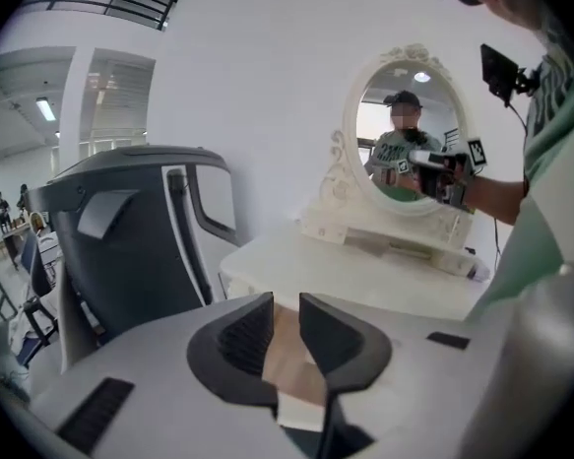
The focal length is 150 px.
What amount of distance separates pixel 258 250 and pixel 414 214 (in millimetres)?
610

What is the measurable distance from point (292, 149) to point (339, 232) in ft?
1.342

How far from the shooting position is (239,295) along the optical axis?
0.406 m

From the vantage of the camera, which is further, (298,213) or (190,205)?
(298,213)

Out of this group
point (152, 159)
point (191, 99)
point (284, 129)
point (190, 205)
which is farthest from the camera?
point (191, 99)

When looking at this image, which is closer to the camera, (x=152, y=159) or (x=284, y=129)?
(x=152, y=159)

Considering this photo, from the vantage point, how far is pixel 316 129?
1.735 feet

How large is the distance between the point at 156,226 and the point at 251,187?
1.706 ft

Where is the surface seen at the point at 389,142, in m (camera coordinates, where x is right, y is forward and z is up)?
(0.401, 0.458, 0.335)

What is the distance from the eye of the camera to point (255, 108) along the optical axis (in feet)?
1.952

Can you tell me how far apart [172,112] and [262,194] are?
45.22 inches

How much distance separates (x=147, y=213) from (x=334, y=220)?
0.581 meters

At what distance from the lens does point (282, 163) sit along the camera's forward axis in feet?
2.124

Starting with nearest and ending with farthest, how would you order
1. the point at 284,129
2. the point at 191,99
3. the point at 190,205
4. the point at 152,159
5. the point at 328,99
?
the point at 152,159
the point at 190,205
the point at 328,99
the point at 284,129
the point at 191,99

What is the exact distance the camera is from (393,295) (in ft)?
1.082

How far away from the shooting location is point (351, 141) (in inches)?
19.22

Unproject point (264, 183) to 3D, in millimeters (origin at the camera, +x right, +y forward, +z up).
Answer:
(-114, 722, 231)

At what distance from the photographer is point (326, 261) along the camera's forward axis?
444mm

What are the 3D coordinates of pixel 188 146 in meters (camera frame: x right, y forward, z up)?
(-0.725, 0.877, 0.605)

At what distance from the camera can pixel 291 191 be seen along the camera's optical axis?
2.217ft

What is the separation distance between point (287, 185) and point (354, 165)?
1.003 ft

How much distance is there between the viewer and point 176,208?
14.41 inches

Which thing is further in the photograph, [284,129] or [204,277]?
[284,129]
